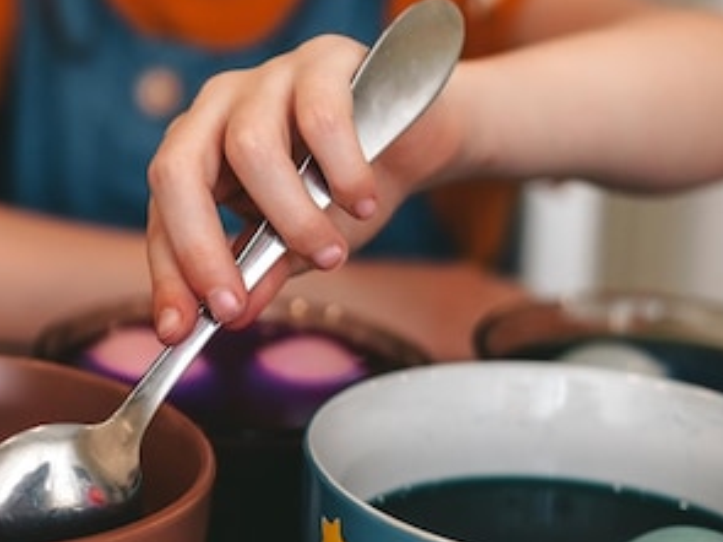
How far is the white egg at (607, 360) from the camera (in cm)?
68.2
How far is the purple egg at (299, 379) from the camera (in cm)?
63.4
